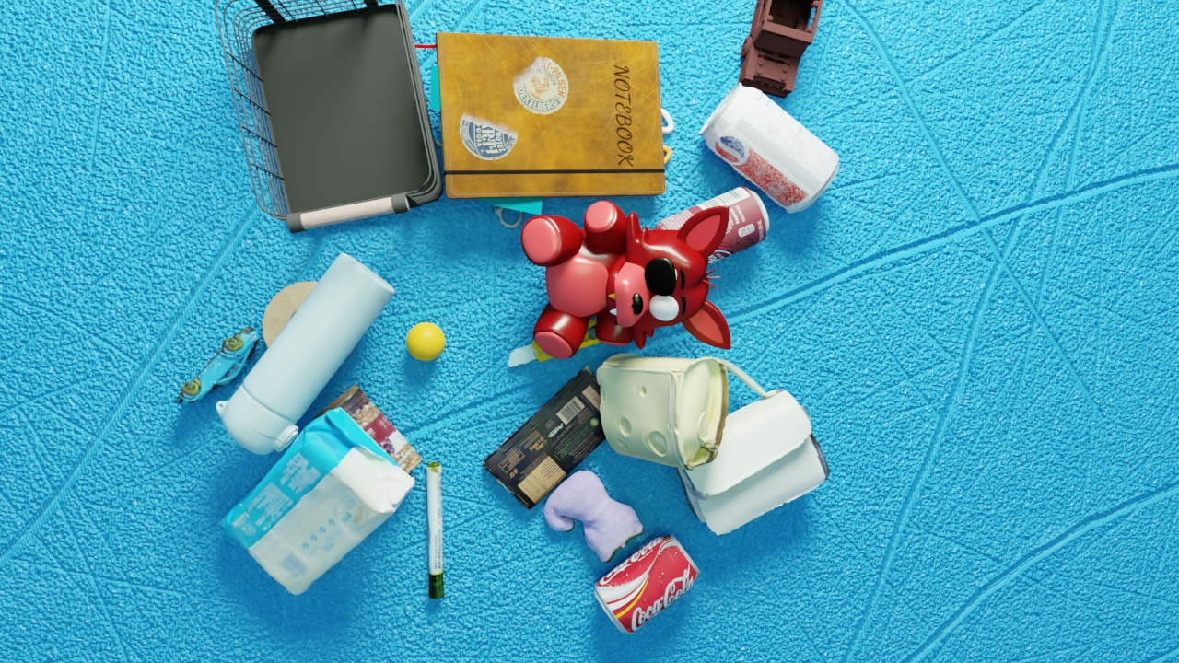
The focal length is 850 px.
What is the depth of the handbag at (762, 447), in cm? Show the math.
Edges: (717, 360), (789, 502)
True span across the line of sight ≈ 17.1 cm
Apparent span = sqrt((789 - 717)^2 + (502 - 360)^2) = 159 px
Depth = focal length * true span / apparent span = 850 * 17.1 / 159 = 91.4 cm
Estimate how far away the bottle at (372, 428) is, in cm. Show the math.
Edges: (340, 395), (410, 472)
True span across the line of sight ≈ 10.7 cm
Apparent span = sqrt((410 - 340)^2 + (472 - 395)^2) = 104 px
Depth = focal length * true span / apparent span = 850 * 10.7 / 104 = 87.5 cm
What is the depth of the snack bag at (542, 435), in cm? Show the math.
Edges: (498, 481), (599, 387)
True span across the line of sight ≈ 14.9 cm
Apparent span = sqrt((599 - 498)^2 + (481 - 387)^2) = 138 px
Depth = focal length * true span / apparent span = 850 * 14.9 / 138 = 91.8 cm
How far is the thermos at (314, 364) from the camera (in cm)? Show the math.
Edges: (376, 273), (238, 443)
True span across the line of sight ≈ 21.4 cm
Apparent span = sqrt((376 - 238)^2 + (443 - 273)^2) = 219 px
Depth = focal length * true span / apparent span = 850 * 21.4 / 219 = 83.1 cm
